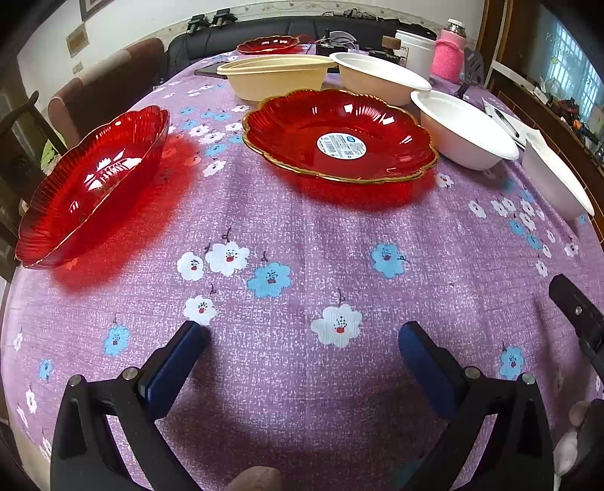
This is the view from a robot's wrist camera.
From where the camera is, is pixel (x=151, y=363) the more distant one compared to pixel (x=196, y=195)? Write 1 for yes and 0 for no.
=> 0
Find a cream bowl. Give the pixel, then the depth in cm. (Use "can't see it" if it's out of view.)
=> (x=276, y=77), 18.1 cm
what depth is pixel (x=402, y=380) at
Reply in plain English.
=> It's roughly 9.6 cm from the lens.
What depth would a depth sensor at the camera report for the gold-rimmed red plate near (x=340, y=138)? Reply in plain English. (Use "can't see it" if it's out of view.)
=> I'd estimate 19.3 cm.
